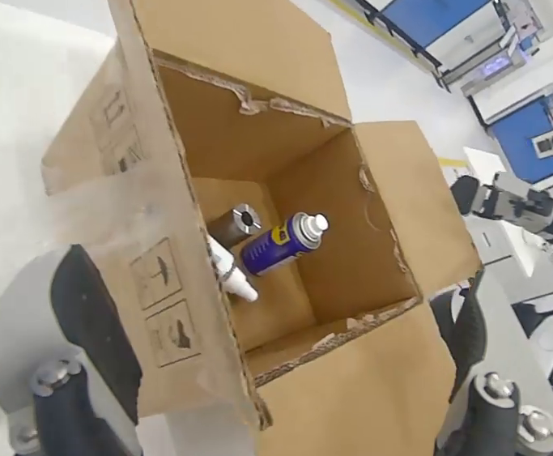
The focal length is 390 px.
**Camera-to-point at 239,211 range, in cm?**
43.3 centimeters.

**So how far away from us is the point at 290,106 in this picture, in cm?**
39.8 centimeters.

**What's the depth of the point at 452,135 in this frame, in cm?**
447.0 centimeters.

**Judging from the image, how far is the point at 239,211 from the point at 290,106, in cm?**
12.3 centimeters.

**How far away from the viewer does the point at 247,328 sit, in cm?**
43.7 centimeters.

